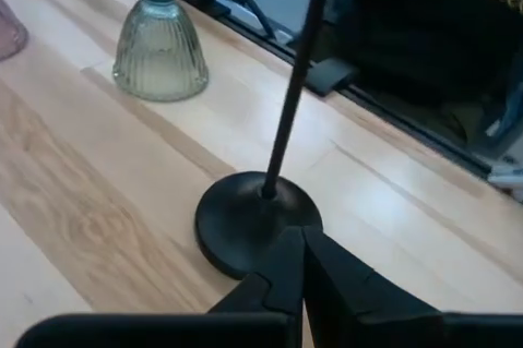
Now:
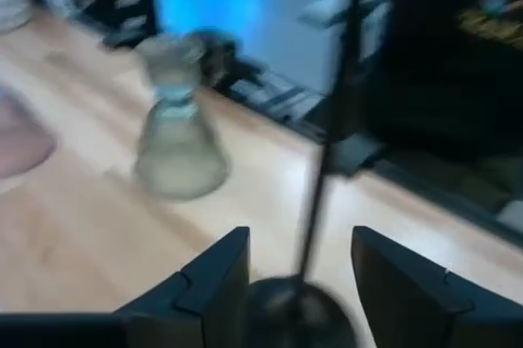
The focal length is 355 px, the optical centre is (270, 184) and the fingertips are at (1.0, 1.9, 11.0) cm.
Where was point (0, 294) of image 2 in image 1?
out of view
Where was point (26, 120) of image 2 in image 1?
out of view
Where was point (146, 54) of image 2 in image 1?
out of view
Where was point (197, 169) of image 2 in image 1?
[176, 73]
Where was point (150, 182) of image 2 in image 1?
[128, 81]
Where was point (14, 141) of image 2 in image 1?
out of view
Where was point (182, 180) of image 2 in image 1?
[161, 82]
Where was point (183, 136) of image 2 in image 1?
[165, 38]
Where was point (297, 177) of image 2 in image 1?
[275, 92]
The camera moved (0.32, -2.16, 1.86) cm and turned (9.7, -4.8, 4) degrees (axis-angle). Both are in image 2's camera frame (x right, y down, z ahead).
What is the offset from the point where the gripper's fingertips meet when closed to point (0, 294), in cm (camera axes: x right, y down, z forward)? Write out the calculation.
In image 1: out of view, so can't triangulate
Estimated depth ≈ 19.5 cm
Right of the camera ≈ -15.1 cm
Down from the camera ≈ 6.1 cm
Offset = (right, down, depth) − fingertips = (-15.1, 6.1, 19.5) − (1.0, 1.9, 11.0) = (-16.1, 4.2, 8.5) cm
Would the fingertips close on that exact spot? no
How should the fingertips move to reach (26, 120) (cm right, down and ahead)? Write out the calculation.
In image 1: out of view, so can't triangulate
Estimated depth ≈ 27.0 cm
Right of the camera ≈ -18.8 cm
Down from the camera ≈ -5.0 cm
Offset = (right, down, depth) − fingertips = (-18.8, -5.0, 27.0) − (1.0, 1.9, 11.0) = (-19.8, -6.9, 16.0) cm
Would the fingertips close on that exact spot? no
